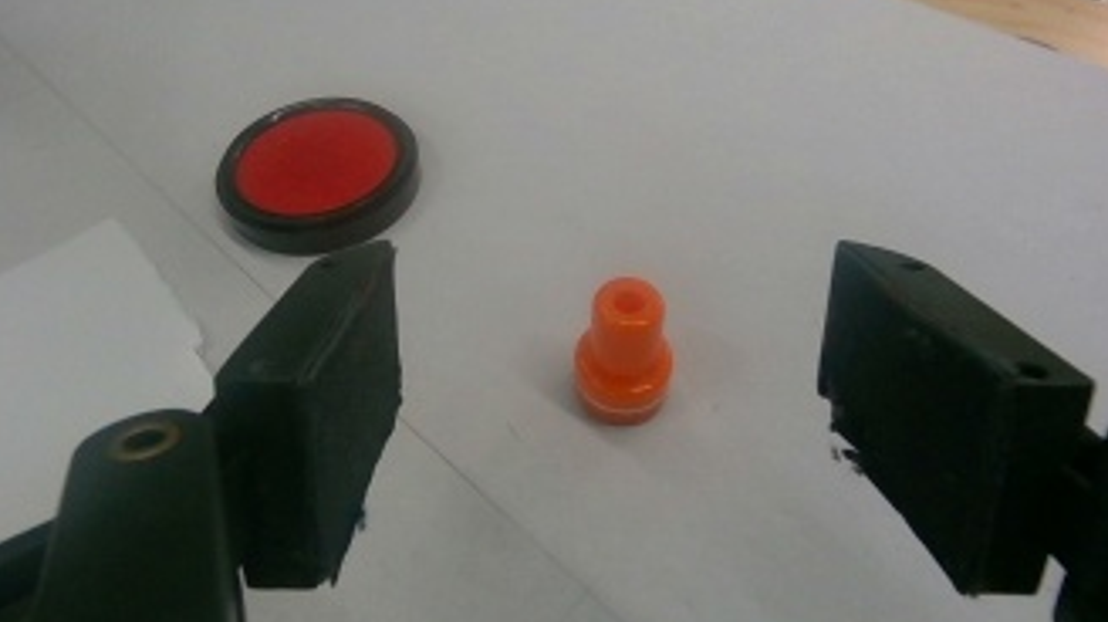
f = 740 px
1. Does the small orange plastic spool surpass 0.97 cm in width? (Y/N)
Y
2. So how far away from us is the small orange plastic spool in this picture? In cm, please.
Depth: 18.3 cm.
